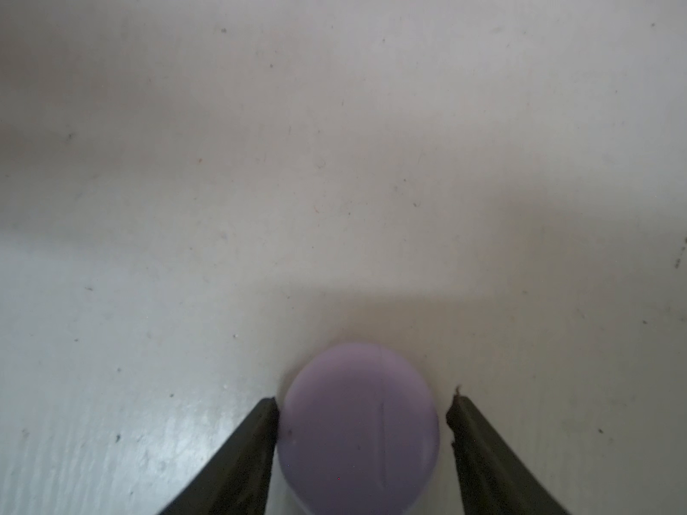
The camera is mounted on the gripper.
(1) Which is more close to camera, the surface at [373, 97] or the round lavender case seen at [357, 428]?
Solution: round lavender case seen at [357, 428]
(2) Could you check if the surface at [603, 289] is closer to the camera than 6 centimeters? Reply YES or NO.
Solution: NO
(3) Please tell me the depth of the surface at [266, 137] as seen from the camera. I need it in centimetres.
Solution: 11.3
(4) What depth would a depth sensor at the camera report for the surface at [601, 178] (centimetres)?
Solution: 10.8
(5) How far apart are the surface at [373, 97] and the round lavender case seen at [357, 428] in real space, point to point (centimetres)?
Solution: 11.1
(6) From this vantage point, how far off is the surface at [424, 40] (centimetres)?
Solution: 11.6
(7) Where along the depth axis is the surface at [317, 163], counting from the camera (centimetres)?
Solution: 11.1
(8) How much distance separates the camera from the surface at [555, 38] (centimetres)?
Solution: 11.5
